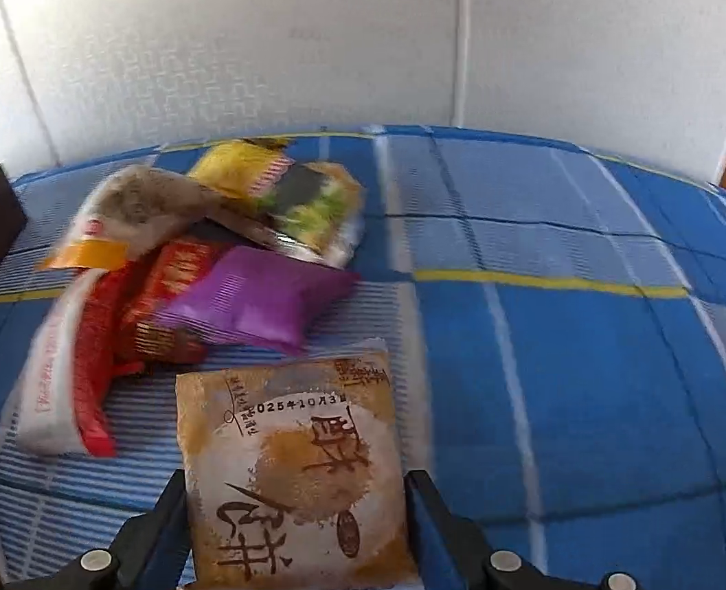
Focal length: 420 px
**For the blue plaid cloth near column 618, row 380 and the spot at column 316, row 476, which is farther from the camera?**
the blue plaid cloth near column 618, row 380

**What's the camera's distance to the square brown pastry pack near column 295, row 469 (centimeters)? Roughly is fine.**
10 cm

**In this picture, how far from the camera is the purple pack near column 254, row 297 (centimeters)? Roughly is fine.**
13 cm

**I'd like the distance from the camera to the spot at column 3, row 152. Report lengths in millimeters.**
308 mm

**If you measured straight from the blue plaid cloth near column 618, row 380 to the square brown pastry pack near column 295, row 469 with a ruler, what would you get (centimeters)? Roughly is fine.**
12 cm

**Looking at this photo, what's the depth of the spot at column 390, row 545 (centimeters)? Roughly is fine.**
9 cm

